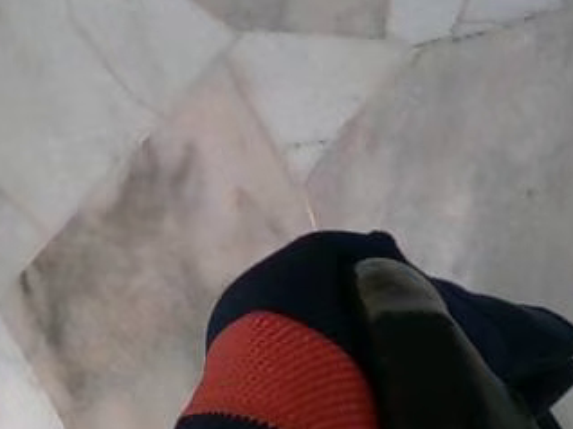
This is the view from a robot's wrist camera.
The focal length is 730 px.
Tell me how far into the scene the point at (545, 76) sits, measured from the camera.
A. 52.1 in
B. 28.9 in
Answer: B
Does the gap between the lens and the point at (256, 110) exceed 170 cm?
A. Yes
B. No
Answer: B
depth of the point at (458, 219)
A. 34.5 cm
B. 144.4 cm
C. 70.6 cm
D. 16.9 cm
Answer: C
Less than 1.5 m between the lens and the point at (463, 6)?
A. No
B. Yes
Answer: B
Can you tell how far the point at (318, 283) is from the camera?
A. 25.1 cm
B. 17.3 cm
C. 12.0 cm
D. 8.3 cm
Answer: D
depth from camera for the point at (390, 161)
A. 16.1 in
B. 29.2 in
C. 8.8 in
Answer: B
